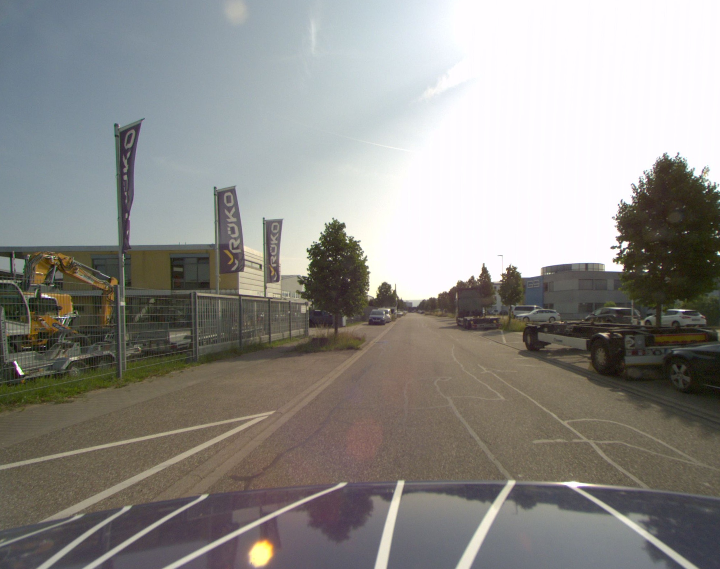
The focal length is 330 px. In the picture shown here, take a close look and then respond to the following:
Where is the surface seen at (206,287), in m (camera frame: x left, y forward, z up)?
(15.63, 36.43, -0.50)

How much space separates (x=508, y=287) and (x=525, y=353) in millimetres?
13421

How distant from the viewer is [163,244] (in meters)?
33.7

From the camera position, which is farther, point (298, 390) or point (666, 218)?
point (666, 218)

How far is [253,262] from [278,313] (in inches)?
803

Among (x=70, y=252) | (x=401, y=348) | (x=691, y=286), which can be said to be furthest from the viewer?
(x=70, y=252)

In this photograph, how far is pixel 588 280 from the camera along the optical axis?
140 ft

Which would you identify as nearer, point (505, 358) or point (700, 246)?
point (700, 246)

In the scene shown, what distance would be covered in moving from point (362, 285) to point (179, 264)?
25.5 m

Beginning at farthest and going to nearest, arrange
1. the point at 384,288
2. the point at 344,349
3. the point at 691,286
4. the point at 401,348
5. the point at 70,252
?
1. the point at 384,288
2. the point at 70,252
3. the point at 401,348
4. the point at 344,349
5. the point at 691,286

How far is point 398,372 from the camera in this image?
355 inches

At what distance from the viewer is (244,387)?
7.45 metres

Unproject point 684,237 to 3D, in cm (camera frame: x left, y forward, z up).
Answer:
(-927, 843, 136)

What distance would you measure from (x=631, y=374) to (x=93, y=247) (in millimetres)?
42175

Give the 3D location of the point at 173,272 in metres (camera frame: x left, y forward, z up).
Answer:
(17.29, 33.69, 0.87)

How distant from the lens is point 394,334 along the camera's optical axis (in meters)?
23.8

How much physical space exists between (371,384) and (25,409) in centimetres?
590

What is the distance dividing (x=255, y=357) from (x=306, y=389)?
5.46m

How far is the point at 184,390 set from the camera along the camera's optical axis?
739cm

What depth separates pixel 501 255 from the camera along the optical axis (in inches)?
1518

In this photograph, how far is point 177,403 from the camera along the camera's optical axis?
20.6ft

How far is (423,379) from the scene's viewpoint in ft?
25.9

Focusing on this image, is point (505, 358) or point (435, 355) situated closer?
point (505, 358)
